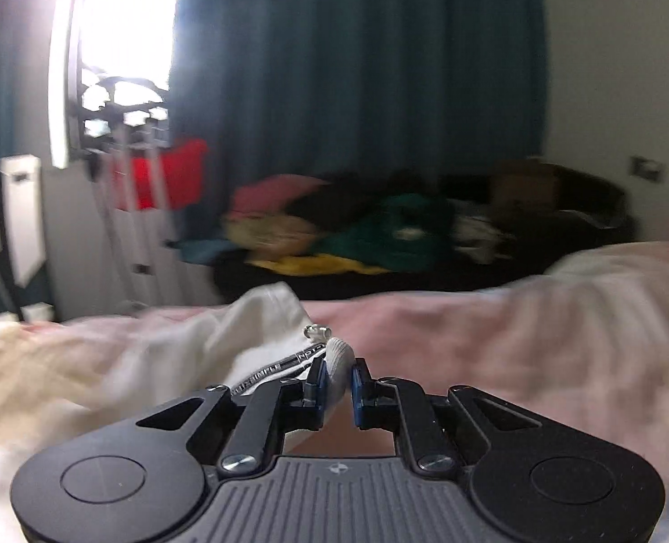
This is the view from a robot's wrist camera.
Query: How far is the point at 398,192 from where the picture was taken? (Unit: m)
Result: 1.134
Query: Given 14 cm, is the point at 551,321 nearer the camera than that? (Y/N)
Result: N
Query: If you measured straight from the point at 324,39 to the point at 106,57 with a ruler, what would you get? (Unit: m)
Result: 1.102
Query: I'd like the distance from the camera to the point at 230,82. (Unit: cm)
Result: 119.6
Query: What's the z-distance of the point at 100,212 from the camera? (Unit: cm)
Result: 131.6
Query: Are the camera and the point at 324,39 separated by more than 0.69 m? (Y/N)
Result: Y
